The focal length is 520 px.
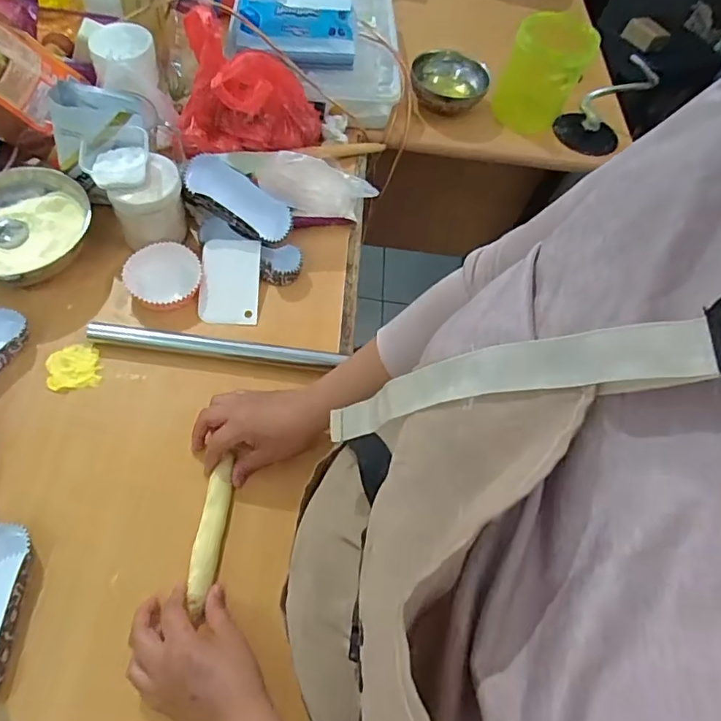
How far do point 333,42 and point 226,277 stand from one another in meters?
0.430

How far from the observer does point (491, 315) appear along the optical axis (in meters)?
0.244

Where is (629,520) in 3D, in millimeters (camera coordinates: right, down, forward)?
(87, 51, 194)

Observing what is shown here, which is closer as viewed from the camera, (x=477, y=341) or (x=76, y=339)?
(x=477, y=341)

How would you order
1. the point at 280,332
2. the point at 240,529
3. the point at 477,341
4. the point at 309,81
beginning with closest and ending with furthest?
the point at 477,341, the point at 240,529, the point at 280,332, the point at 309,81

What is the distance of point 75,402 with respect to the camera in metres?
0.568

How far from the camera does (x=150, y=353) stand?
0.599 metres

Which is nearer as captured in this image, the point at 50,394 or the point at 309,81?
the point at 50,394

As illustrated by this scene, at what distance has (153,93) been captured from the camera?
0.687 m

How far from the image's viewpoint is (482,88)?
0.876m

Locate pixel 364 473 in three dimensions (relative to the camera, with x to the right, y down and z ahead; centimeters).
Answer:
(0.1, 7.3, 36.2)

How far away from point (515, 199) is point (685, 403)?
1121 millimetres

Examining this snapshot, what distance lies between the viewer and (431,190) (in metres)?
1.160

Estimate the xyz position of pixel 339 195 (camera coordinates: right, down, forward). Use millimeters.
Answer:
(-29, -219, 672)

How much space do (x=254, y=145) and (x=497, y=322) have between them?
625mm

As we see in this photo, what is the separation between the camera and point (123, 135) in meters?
0.588

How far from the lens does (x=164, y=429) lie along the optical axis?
590mm

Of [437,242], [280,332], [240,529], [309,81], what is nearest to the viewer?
[240,529]

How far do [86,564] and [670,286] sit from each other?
54.3 centimetres

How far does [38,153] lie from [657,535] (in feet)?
2.594

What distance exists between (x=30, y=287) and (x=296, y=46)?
0.534 meters

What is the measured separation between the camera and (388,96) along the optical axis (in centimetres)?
79.4

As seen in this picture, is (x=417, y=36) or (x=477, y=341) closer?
(x=477, y=341)
